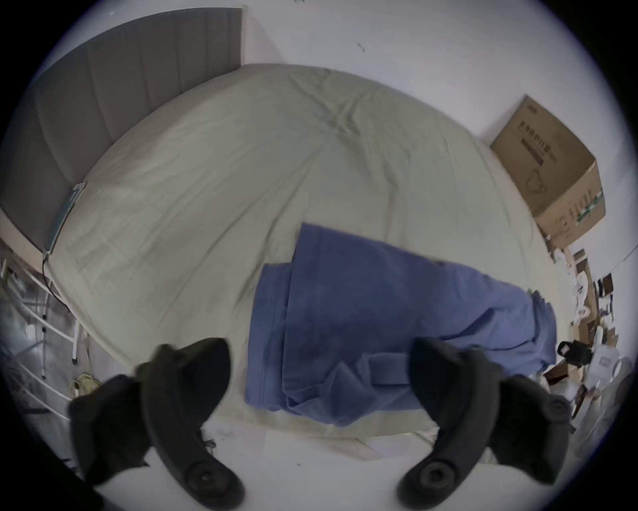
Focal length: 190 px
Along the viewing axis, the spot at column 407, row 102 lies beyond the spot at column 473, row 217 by 0.264m.
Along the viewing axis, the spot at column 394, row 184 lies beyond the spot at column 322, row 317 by 0.102m.
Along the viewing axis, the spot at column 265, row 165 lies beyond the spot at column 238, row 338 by 0.085m.
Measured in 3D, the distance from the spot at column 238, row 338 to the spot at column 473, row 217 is 0.404m.
